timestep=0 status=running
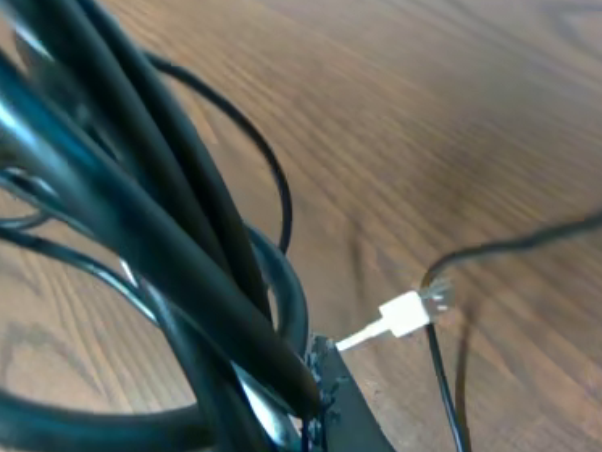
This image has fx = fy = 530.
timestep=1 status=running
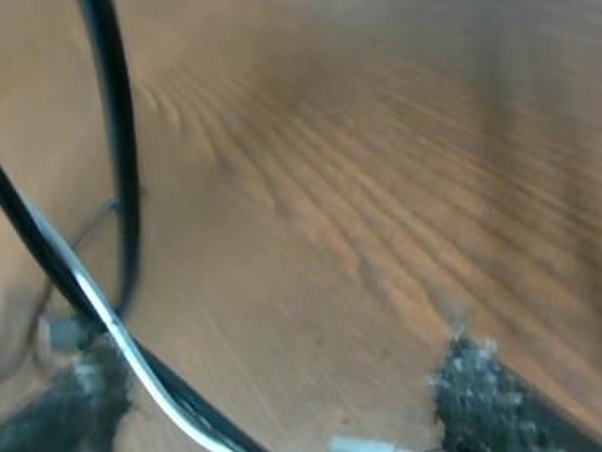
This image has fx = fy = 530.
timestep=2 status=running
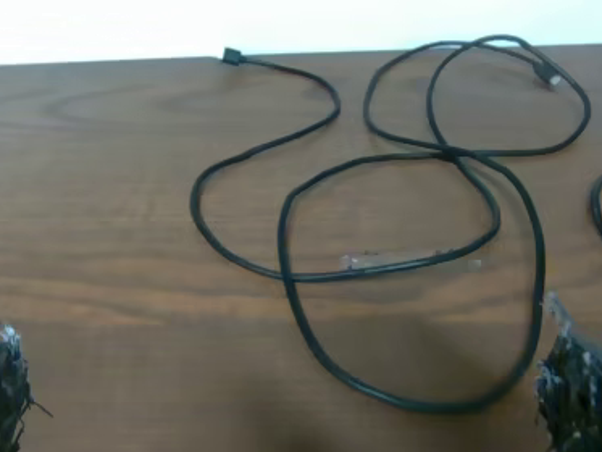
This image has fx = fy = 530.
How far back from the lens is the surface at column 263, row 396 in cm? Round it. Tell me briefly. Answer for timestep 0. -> Around 8 centimeters.
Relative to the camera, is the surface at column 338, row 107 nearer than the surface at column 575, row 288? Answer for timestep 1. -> nope
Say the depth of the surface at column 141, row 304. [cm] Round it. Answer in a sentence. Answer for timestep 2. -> The surface at column 141, row 304 sits about 29 centimeters away.
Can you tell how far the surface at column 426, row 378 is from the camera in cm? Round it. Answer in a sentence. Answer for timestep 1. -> The camera is 24 centimeters from the surface at column 426, row 378.
